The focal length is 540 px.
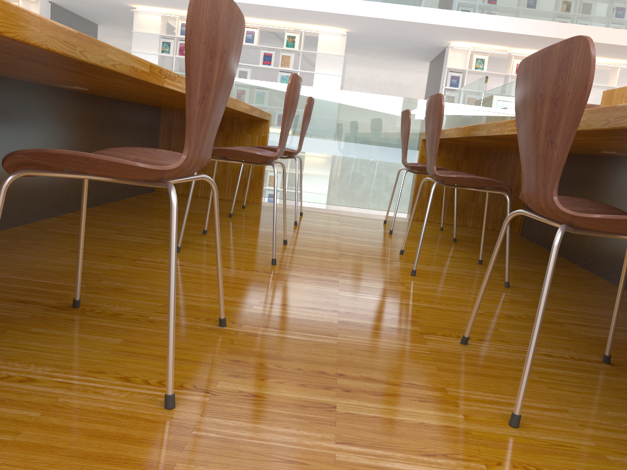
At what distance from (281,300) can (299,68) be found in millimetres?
8353

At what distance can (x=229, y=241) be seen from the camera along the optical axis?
2.32 meters

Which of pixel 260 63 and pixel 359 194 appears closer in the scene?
pixel 359 194

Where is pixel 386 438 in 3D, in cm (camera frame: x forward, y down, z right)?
(89, 33, 12)

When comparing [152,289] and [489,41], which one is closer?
[152,289]

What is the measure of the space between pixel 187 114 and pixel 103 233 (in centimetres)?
143

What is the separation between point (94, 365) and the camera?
3.36 ft

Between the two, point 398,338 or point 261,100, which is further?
point 261,100

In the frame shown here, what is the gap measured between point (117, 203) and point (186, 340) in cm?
199

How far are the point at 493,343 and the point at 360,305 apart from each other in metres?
0.39

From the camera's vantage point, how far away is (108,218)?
2.50 m

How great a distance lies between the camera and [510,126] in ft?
5.79

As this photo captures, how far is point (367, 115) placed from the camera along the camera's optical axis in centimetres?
372

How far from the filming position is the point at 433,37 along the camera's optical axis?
347 inches

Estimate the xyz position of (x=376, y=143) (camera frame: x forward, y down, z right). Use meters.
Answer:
(3.75, -0.63, 0.44)

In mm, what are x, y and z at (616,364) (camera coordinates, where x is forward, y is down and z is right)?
(1371, 327, 765)

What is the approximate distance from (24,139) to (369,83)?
1195 centimetres

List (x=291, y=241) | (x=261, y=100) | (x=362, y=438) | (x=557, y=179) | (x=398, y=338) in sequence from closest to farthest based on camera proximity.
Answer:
1. (x=362, y=438)
2. (x=557, y=179)
3. (x=398, y=338)
4. (x=291, y=241)
5. (x=261, y=100)

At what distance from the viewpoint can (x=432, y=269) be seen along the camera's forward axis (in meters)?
2.24

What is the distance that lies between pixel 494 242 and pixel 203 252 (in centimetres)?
189

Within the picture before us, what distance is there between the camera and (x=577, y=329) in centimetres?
163

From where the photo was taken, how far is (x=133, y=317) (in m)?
1.29

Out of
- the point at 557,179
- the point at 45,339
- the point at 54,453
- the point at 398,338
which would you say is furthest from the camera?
the point at 398,338
